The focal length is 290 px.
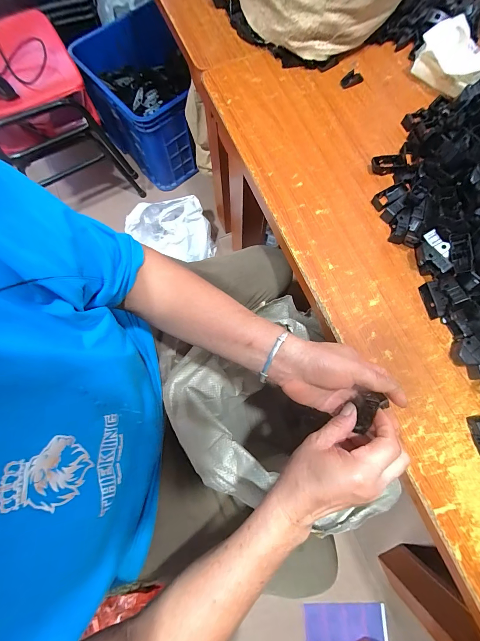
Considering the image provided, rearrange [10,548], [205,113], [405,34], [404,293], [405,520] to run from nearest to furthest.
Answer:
[10,548] → [404,293] → [405,34] → [205,113] → [405,520]

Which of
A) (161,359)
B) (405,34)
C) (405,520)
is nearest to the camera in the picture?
(161,359)

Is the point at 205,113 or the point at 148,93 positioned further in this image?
the point at 148,93

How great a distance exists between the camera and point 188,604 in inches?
10.86

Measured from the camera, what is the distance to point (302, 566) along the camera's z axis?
0.418 meters

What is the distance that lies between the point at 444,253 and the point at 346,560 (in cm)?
88.4

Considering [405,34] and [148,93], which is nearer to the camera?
[405,34]

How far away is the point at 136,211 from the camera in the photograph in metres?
0.951

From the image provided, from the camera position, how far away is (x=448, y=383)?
381 mm

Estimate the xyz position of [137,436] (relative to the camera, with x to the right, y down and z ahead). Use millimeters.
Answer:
(-121, 137, 346)

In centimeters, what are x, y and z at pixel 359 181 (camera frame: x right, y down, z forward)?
(19.0, -22.2, 46.6)

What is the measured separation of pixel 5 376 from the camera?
0.205m

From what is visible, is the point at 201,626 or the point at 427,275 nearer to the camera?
the point at 201,626

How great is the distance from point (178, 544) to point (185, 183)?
3.738 ft

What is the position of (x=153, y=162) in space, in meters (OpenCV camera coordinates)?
(-0.318, -0.584, 1.083)

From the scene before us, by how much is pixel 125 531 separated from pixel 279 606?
31.01 inches

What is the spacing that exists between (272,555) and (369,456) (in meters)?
0.129

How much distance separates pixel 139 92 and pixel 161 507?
121.4 cm

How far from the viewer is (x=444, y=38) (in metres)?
0.480

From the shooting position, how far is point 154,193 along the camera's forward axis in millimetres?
1158

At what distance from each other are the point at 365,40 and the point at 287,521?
0.748 meters

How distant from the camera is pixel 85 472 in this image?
0.896 feet

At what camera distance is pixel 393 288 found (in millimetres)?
414
